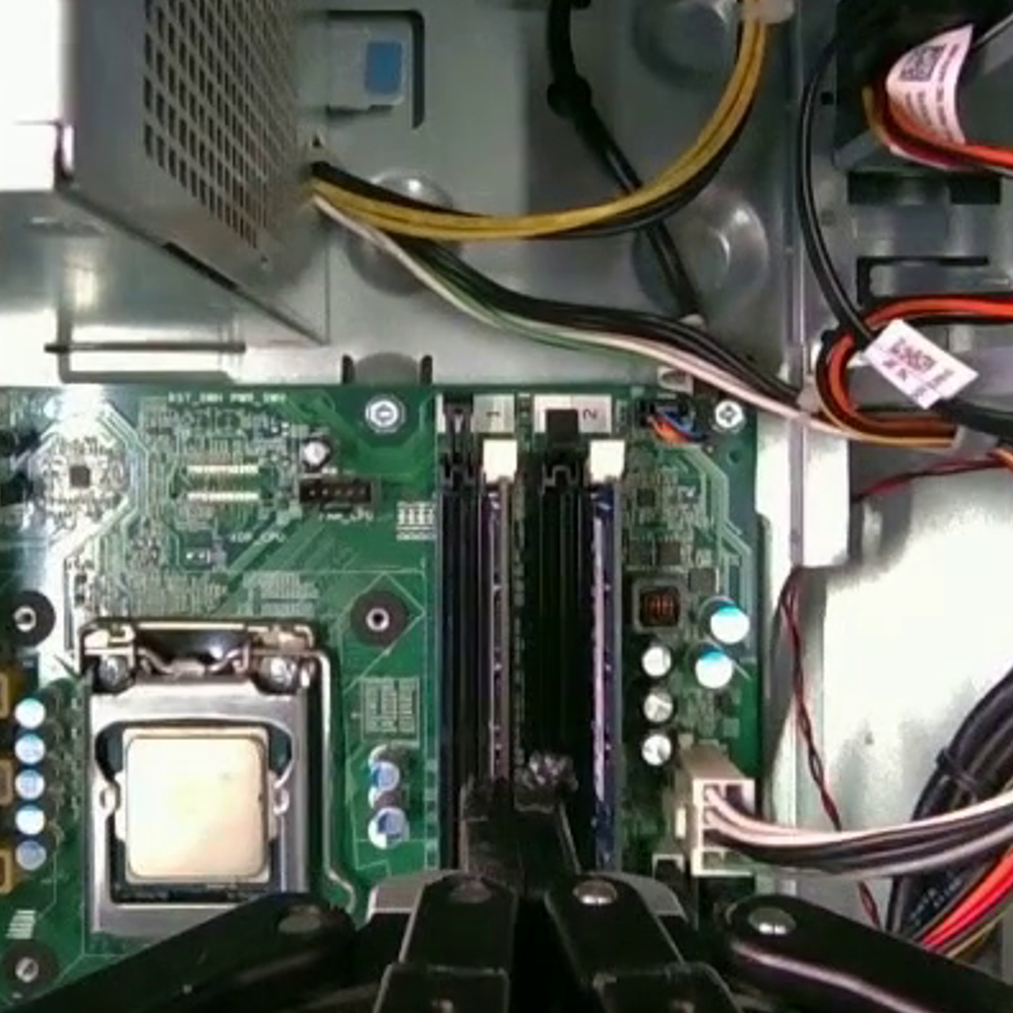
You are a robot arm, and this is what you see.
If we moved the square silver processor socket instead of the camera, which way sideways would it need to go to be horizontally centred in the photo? right
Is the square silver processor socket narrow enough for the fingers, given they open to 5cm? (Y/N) Y
